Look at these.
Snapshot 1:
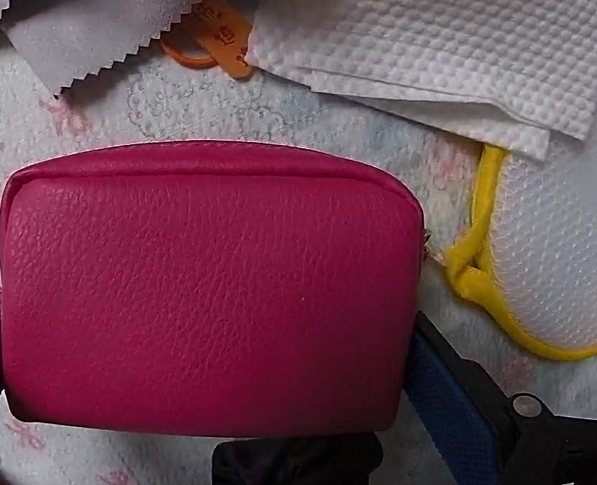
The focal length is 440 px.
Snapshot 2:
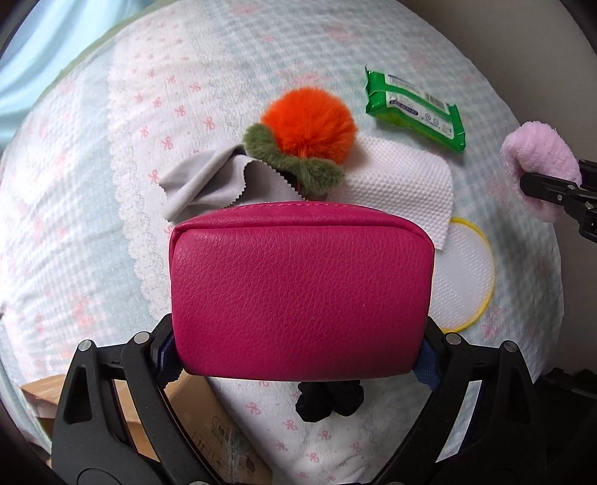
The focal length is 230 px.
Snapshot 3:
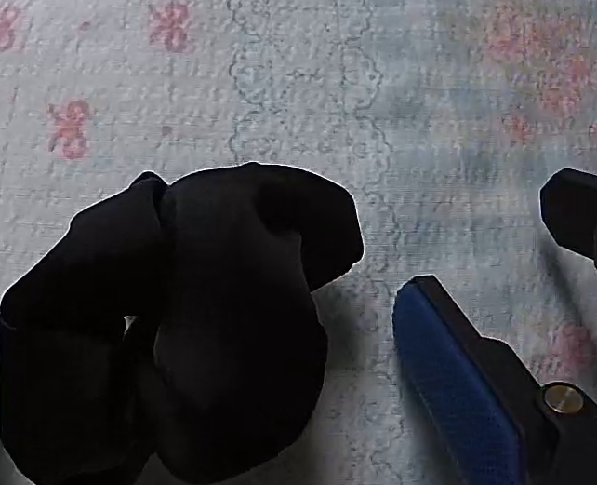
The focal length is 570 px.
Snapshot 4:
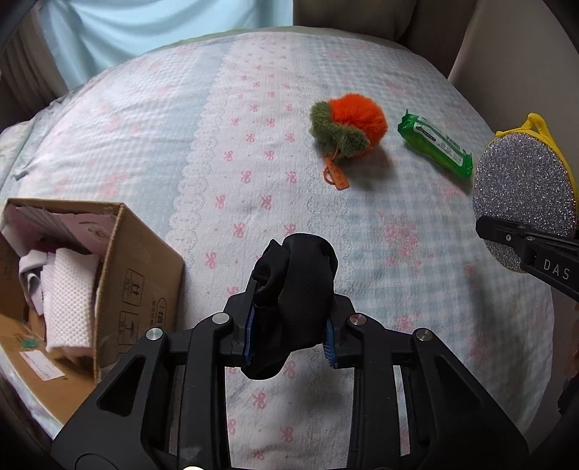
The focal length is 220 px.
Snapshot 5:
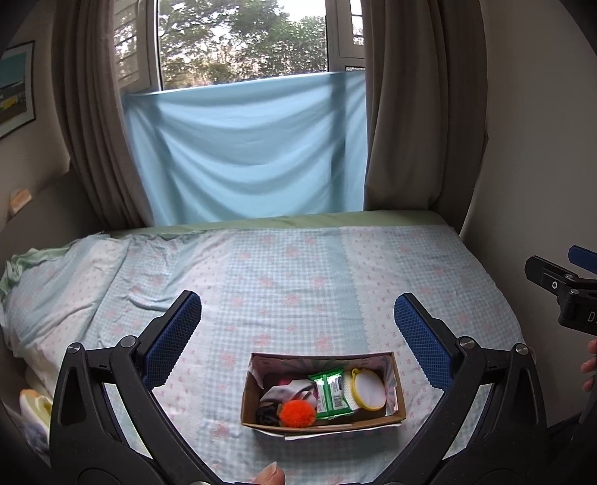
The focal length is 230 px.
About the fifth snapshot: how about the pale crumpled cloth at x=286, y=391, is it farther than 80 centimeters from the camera no
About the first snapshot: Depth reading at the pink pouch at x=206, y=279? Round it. Around 9 centimeters.
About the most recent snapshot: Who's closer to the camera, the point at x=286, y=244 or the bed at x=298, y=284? The bed at x=298, y=284, by the look of it.
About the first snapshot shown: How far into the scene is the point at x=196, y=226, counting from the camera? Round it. The depth is 9 centimeters.
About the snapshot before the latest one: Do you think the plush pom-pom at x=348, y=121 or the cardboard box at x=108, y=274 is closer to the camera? The cardboard box is nearer.
